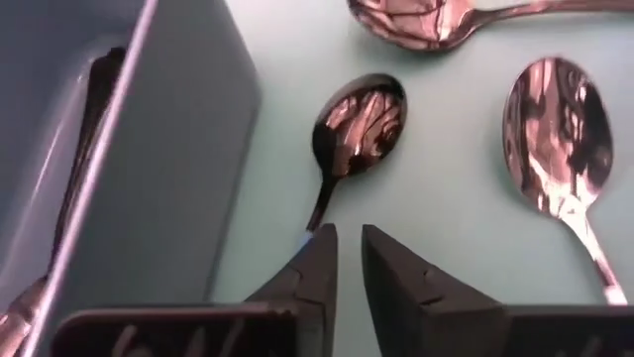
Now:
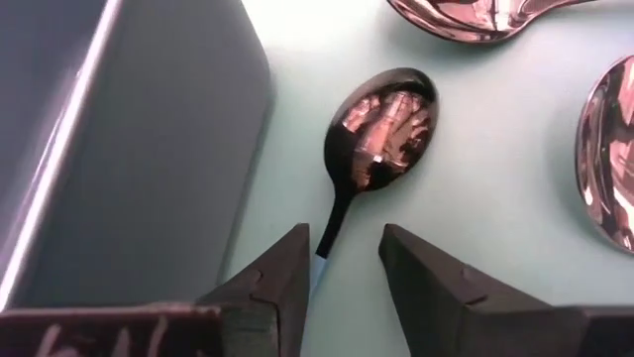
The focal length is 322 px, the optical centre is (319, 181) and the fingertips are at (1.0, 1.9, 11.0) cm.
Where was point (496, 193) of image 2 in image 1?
[449, 175]
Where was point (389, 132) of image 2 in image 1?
[365, 127]
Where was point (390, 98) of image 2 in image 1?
[366, 99]
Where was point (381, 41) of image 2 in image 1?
[352, 48]
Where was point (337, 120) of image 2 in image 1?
[321, 119]
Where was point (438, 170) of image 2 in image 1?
[405, 158]
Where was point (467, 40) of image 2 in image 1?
[416, 48]
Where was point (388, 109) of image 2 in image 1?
[364, 108]
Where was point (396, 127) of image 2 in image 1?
[371, 123]
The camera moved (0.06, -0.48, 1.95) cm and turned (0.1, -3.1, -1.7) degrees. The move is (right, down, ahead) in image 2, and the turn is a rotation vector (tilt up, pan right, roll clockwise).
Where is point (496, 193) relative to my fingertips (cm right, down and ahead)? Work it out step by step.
In image 1: (449, 175)
Lens distortion: small
Without the rotation = (449, 175) rotated by (-0.1, 3.1, 1.7) degrees = (470, 180)
Shift in x = 470 − 496 = -26 px
Pixels from centre = 470 − 319 = 151 px
Depth = (focal length × move right − pixels from centre × move ahead) / shift = (322 × 0.06 − 151 × 1.95) / (-26) = (19.32 − 294.45) / (-26) = -275.13 / (-26) = 10.6 cm
Right of the camera = (x − centre x) × depth / focal length = (496 − 319) × 10.6 / 322 = 5.8 cm
Down from the camera = (y − centre y) × depth / focal length = (193 − 181) × 10.6 / 322 = 0.4 cm
Offset = (right, down, depth) − fingertips = (5.8, 0.4, 10.6) − (1.0, 1.9, 11.0) = (4.8, -1.5, -0.4) cm
Would closing now pinch that exact spot? maybe
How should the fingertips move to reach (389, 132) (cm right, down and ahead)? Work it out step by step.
In image 1: (365, 127)
Lens distortion: small
Without the rotation = (365, 127) rotated by (-0.1, 3.1, 1.7) degrees = (385, 129)
Shift in x = 385 − 389 = -4 px, too small to triangulate
Estimated depth ≈ 10.0 cm
Right of the camera = (x − centre x) × depth / focal length = (389 − 319) × 10.0 / 322 = 2.2 cm
Down from the camera = (y − centre y) × depth / focal length = (132 − 181) × 10.0 / 322 = -1.5 cm
Offset = (right, down, depth) − fingertips = (2.2, -1.5, 10.0) − (1.0, 1.9, 11.0) = (1.2, -3.4, -1.0) cm
Would closing now pinch that exact spot? no
